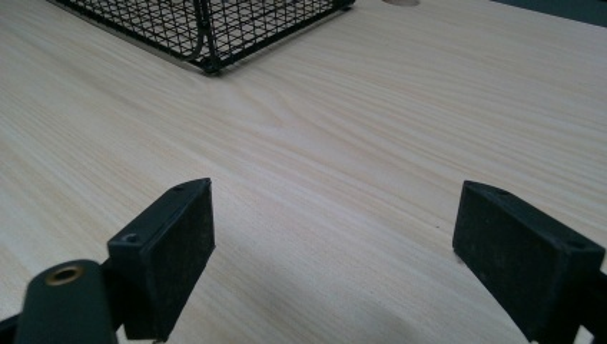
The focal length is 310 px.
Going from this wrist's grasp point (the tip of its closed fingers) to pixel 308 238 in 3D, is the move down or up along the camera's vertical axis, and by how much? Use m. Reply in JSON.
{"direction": "down", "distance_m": 0.023}

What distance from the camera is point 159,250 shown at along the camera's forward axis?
6.3 cm

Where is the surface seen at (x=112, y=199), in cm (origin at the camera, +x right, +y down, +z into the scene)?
(-8.9, 1.3, 14.5)

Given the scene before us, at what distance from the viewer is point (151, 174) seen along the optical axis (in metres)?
0.16

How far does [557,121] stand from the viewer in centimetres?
20.7

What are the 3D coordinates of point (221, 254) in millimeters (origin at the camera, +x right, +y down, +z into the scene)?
(-34, 34, 130)

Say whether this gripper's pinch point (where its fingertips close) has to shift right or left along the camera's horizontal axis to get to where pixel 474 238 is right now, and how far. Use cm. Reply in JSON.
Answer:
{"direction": "right", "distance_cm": 3.9}

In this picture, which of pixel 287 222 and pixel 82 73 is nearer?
pixel 287 222

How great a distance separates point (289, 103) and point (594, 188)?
0.18m

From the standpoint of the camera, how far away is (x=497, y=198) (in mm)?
80

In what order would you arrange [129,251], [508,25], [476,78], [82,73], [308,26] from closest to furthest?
1. [129,251]
2. [82,73]
3. [476,78]
4. [308,26]
5. [508,25]

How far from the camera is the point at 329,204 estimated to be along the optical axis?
0.15 m

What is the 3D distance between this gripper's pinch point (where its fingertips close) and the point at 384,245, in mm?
45

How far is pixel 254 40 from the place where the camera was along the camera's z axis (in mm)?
247

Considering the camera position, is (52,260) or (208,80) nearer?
(52,260)

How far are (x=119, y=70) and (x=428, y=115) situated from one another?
8.51 inches

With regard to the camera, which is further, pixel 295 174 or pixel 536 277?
pixel 295 174

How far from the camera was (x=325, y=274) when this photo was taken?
12.6 cm

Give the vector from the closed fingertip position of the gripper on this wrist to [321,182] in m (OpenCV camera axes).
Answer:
(0.001, -0.001, 0.047)

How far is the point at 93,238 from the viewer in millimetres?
131

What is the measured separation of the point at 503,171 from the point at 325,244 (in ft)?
0.37

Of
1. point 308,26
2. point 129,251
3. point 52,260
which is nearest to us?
point 129,251

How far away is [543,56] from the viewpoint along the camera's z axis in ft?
0.89

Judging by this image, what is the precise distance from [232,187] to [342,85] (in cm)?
11.6

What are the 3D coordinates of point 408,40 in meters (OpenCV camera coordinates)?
(0.094, -0.117, 0.277)

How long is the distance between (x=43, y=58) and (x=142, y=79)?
0.270ft
